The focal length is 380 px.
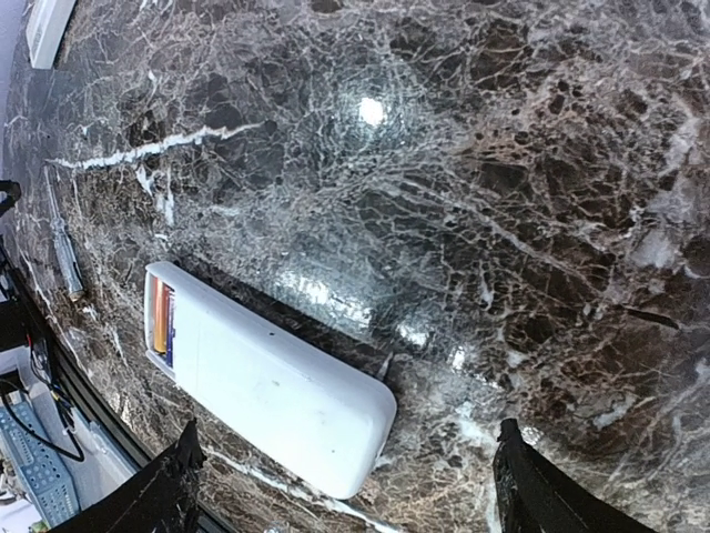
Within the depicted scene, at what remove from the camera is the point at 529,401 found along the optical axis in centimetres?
10.3

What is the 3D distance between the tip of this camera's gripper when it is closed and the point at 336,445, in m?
0.03

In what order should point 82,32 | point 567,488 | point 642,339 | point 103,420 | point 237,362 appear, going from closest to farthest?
1. point 567,488
2. point 642,339
3. point 237,362
4. point 82,32
5. point 103,420

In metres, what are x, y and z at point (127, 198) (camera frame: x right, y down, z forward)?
(-0.124, -0.039, 0.191)

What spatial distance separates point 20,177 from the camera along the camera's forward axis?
12.81 inches

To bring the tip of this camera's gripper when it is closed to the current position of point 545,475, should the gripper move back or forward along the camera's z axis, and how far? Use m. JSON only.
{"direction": "back", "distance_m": 0.027}

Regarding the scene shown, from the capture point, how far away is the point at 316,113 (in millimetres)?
121

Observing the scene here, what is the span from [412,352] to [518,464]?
52 millimetres

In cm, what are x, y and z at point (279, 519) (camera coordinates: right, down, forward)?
(-3.6, 14.0, 17.7)

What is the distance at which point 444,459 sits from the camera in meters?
0.12

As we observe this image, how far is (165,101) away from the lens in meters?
0.16

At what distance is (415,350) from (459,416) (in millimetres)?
28

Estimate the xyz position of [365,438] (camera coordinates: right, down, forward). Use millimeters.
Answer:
(7, 55, 114)

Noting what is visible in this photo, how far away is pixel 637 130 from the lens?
0.07 metres

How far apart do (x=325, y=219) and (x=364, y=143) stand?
0.094ft

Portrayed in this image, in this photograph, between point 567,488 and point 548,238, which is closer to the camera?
point 567,488

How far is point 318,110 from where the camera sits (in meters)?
0.12

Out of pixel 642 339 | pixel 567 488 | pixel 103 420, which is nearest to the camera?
pixel 567 488

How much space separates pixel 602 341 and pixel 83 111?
1.032ft

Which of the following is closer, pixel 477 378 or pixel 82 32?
pixel 477 378

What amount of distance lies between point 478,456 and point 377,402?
0.04m

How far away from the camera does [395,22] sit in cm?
10.2

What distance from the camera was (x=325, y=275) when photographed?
131 millimetres

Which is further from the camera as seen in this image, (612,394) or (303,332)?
(303,332)

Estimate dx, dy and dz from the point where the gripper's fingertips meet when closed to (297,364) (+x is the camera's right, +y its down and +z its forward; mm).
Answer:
(-16, -19, 30)

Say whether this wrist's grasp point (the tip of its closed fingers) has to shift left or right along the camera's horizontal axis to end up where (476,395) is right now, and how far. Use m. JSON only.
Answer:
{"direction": "right", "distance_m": 0.042}

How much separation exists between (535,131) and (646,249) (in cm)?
4.4
